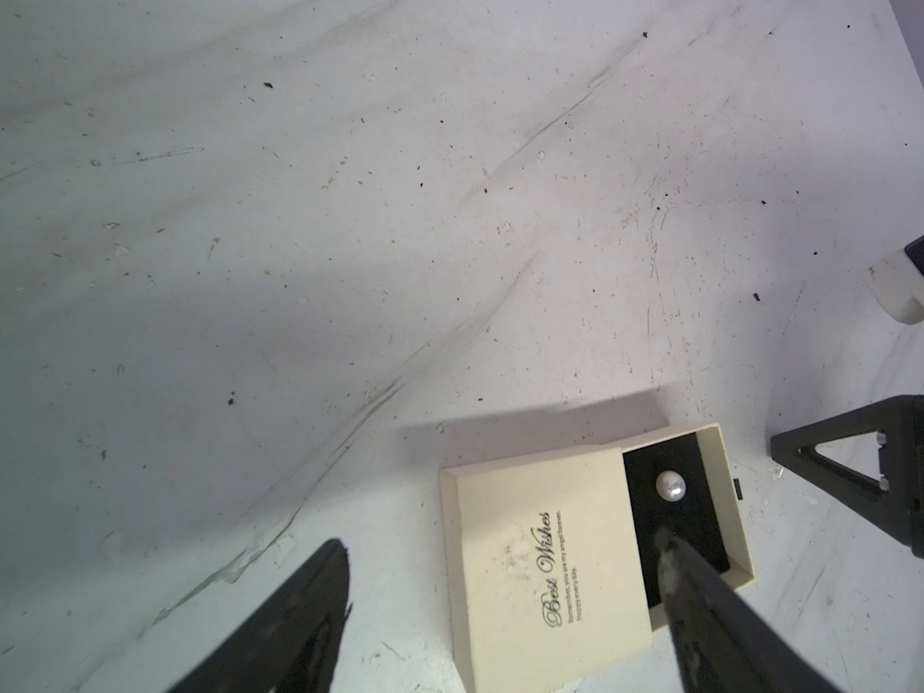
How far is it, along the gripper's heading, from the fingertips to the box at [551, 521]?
5.1 cm

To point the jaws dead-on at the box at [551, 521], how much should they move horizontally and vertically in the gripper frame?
1.7 cm right and 4.8 cm down

